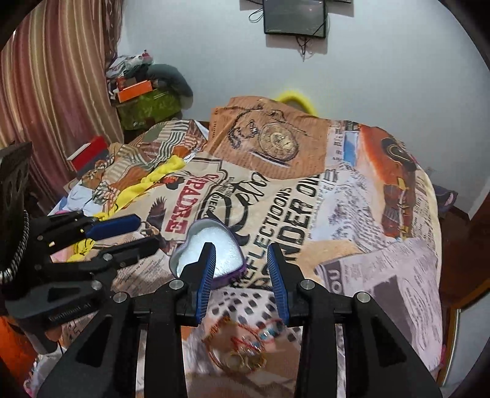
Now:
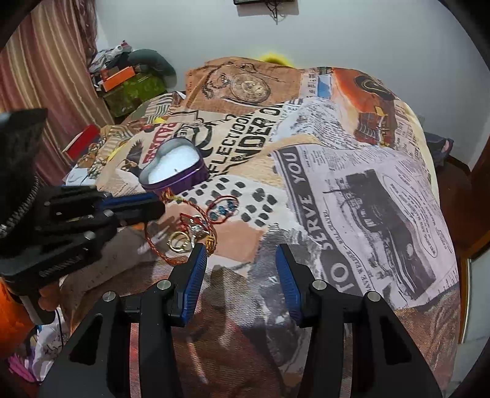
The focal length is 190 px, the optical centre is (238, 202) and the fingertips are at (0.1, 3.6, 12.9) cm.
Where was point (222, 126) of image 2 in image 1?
[259, 207]
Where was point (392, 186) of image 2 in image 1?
[407, 290]
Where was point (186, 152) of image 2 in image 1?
[223, 238]
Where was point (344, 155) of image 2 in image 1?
[374, 261]
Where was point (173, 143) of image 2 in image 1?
[206, 223]
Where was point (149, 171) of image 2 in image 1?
[180, 254]
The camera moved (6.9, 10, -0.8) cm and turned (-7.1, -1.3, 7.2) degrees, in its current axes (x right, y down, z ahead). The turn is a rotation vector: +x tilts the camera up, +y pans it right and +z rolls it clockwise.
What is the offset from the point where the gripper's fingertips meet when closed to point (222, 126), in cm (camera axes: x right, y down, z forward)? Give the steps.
Same point in image 1: (259, 207)
Lens distortion: too large to triangulate
Depth ≈ 31.9 cm
Right of the camera ≈ -2.9 cm
Down from the camera ≈ -13.6 cm
From the fingertips = (right, down, depth) − fingertips = (-2.9, -13.6, 31.9) − (0.1, 3.6, 12.9) = (-3.0, -17.2, 19.0) cm
Between the fingers? no
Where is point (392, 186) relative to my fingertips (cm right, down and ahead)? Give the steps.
Same point in image 1: (407, 290)
Lens distortion: too large to triangulate
Depth ≈ 18.9 cm
Right of the camera ≈ 20.5 cm
Down from the camera ≈ -2.1 cm
From the fingertips = (right, down, depth) − fingertips = (20.5, -2.1, 18.9) − (0.1, 3.6, 12.9) = (20.4, -5.7, 6.0) cm
Between the fingers? no
